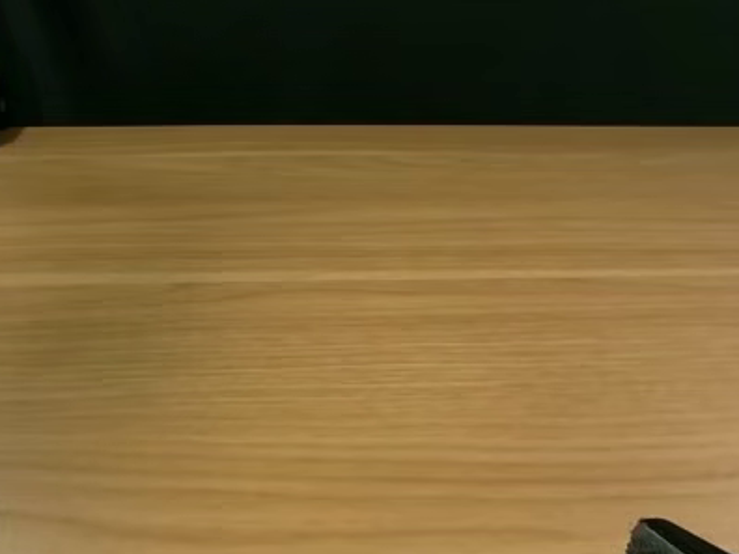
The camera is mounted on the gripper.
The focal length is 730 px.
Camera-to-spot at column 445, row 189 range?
52.4 cm

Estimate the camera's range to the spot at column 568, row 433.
33.1 cm

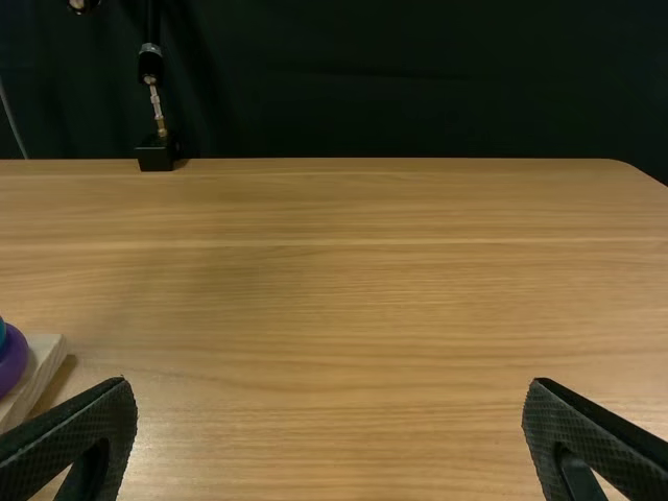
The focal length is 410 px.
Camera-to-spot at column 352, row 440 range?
24.1 cm

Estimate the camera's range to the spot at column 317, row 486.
21.9 cm

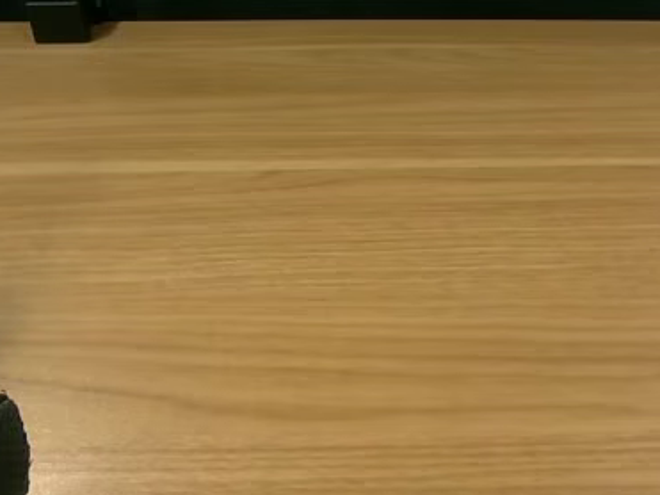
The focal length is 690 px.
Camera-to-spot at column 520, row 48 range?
54.1 cm

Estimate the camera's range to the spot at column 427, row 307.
32.4 cm

